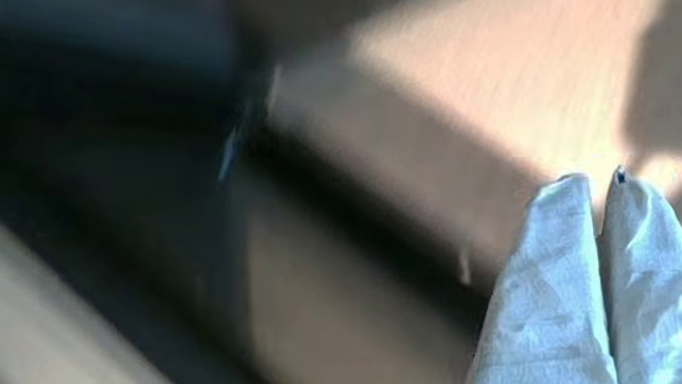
Of pixel <625, 99> and pixel <435, 20>, the more remote from the camera is pixel <435, 20>.
Pixel <602, 82> and pixel <625, 99> sit about 1.6 centimetres from each other.
Judging by eye, pixel <596, 135> is 41.9 centimetres from the camera.
